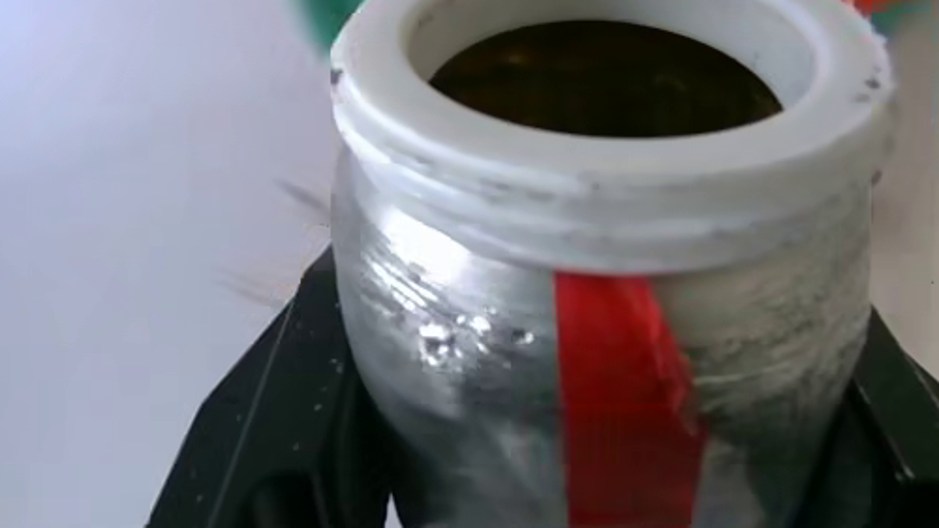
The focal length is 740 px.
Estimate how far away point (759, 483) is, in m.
0.062
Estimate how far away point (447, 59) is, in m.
0.067
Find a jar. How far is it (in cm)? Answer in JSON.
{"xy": [611, 305], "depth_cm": 5.3}
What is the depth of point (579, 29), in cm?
7.1
